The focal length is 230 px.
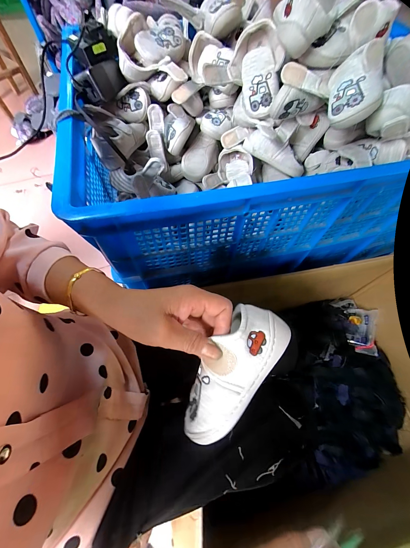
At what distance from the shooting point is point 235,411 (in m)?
0.21

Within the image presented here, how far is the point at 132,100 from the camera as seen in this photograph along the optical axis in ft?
1.61

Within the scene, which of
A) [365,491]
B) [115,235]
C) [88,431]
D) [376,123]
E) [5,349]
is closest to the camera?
[5,349]

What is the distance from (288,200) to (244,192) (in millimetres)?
94

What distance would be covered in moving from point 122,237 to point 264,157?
37.7cm

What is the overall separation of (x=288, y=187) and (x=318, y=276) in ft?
1.07

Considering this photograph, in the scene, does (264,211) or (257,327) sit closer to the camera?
(257,327)

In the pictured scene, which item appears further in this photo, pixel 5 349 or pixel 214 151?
pixel 214 151

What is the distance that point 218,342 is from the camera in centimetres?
21.4

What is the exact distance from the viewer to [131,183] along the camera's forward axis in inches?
19.25

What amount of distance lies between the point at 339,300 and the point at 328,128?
553mm

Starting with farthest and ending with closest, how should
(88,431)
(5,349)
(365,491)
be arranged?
(365,491)
(88,431)
(5,349)

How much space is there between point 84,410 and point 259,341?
7.92 inches

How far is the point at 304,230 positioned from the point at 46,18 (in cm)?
159.6

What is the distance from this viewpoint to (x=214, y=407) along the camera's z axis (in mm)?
217

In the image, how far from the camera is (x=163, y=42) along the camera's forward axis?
18.58 inches

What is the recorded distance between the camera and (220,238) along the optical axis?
428 mm

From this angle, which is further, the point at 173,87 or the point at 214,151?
the point at 214,151

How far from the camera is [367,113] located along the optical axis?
347 mm

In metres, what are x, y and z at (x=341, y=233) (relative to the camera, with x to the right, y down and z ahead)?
(0.319, -0.093, 0.527)

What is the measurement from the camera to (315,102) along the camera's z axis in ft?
1.41

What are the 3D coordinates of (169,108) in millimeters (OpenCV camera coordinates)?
(-82, -387, 527)

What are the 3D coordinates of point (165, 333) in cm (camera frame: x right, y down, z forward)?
(-3.4, 5.1, 19.7)
